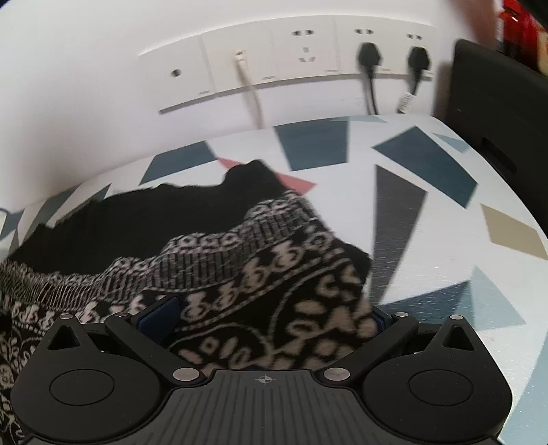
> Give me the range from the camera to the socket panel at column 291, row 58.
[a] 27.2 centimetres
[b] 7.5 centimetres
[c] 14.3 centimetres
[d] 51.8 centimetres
[a] 27.2 centimetres
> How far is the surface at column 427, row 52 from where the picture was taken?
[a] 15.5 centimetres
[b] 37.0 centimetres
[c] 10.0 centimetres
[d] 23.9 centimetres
[d] 23.9 centimetres
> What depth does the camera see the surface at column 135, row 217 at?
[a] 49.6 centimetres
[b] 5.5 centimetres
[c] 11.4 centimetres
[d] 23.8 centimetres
[d] 23.8 centimetres
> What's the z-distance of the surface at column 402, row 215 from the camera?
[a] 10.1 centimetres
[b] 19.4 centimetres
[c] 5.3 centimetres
[b] 19.4 centimetres
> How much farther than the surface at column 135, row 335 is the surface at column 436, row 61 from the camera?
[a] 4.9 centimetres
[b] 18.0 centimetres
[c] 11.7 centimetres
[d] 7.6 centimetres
[b] 18.0 centimetres
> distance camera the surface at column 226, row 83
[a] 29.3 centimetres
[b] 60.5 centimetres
[a] 29.3 centimetres
